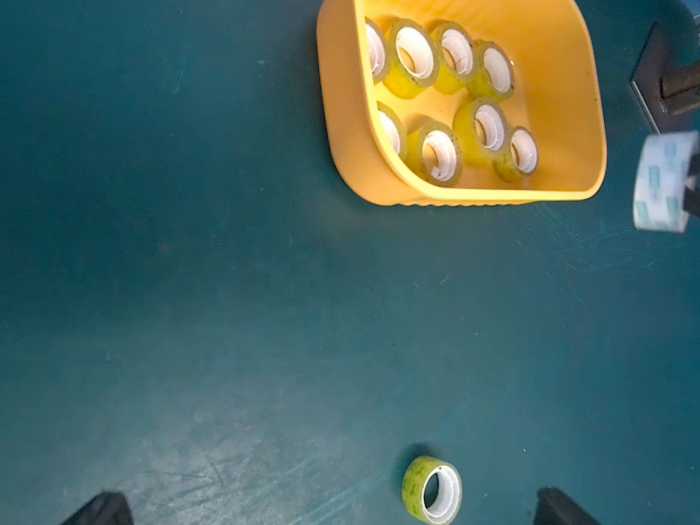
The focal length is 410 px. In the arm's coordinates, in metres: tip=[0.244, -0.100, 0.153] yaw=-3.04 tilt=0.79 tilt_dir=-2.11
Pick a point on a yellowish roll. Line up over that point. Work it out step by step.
Yellowish roll: at (480, 122)
Where the gripper would land: (194, 394)
Error right in the picture ≈ 0.219 m
Error up in the picture ≈ 0.185 m
Picture right, in the arm's axes = (cos(yaw), sin(yaw)) = (cos(-3.04), sin(-3.04)) = (-0.995, -0.101)
Picture up, in the arm's axes = (-sin(yaw), cos(yaw)) = (0.101, -0.995)
Move = error right × picture right + error up × picture up = 0.219 × (-0.995, -0.101) + 0.185 × (0.101, -0.995) = (-0.199, -0.206) m
Target = tip + move = (0.244, -0.100) + (-0.199, -0.206) = (0.045, -0.306) m
Distance to move = √((-0.199)² + (-0.206)²) = 0.286 m
Lined up before moving (within 0.02 m)? 0.286 ≥ 0.02, so no
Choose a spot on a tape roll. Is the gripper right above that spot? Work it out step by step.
Tape roll: at (435, 514)
Where the gripper would land: (194, 394)
Error right in the picture ≈ 0.156 m
Error up in the picture ≈ -0.084 m
Picture right, in the arm's axes = (cos(yaw), sin(yaw)) = (cos(-3.04), sin(-3.04)) = (-0.995, -0.101)
Picture up, in the arm's axes = (-sin(yaw), cos(yaw)) = (0.101, -0.995)
Move = error right × picture right + error up × picture up = 0.156 × (-0.995, -0.101) + (-0.084) × (0.101, -0.995) = (-0.164, 0.068) m
Target = tip + move = (0.244, -0.100) + (-0.164, 0.068) = (0.080, -0.032) m
Distance to move = √((-0.164)² + 0.068²) = 0.178 m
Lined up (within 0.02 m)? 0.178 ≥ 0.02, so no
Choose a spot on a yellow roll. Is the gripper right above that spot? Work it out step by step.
Yellow roll: at (492, 84)
Where the gripper would land: (194, 394)
Error right in the picture ≈ 0.232 m
Error up in the picture ≈ 0.219 m
Picture right, in the arm's axes = (cos(yaw), sin(yaw)) = (cos(-3.04), sin(-3.04)) = (-0.995, -0.101)
Picture up, in the arm's axes = (-sin(yaw), cos(yaw)) = (0.101, -0.995)
Move = error right × picture right + error up × picture up = 0.232 × (-0.995, -0.101) + 0.219 × (0.101, -0.995) = (-0.209, -0.241) m
Target = tip + move = (0.244, -0.100) + (-0.209, -0.241) = (0.035, -0.341) m
Distance to move = √((-0.209)² + (-0.241)²) = 0.319 m
Lined up (within 0.02 m)? 0.319 ≥ 0.02, so no
